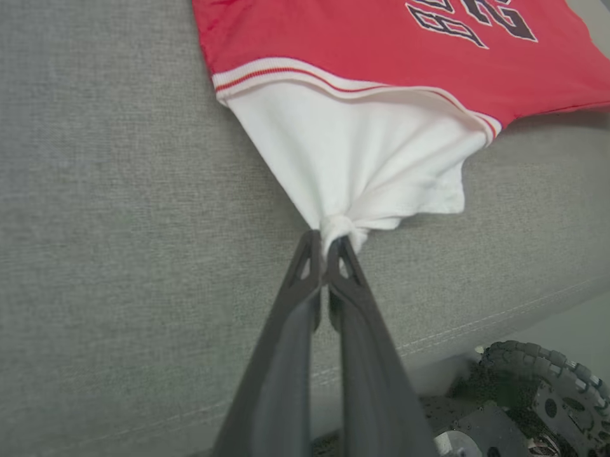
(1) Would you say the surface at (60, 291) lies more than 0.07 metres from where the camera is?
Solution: Yes.
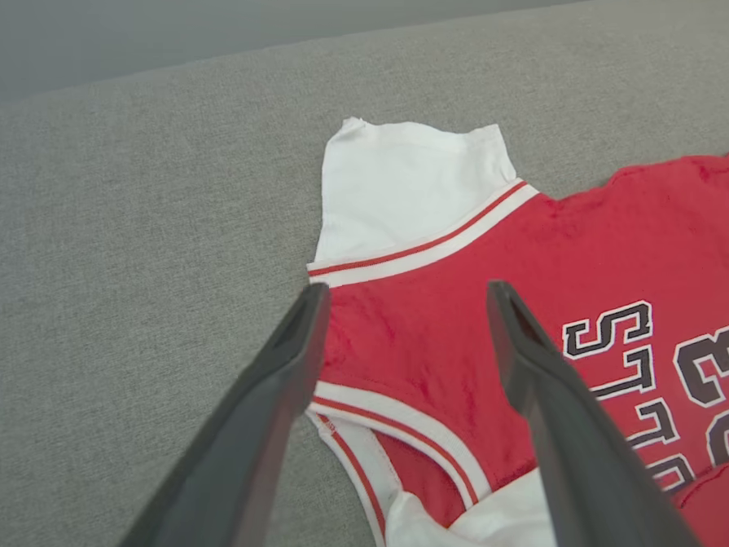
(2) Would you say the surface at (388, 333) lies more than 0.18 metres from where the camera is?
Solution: Yes.
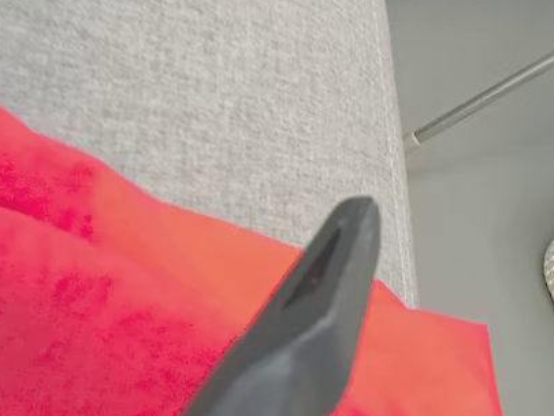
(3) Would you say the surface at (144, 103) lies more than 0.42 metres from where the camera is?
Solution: No.
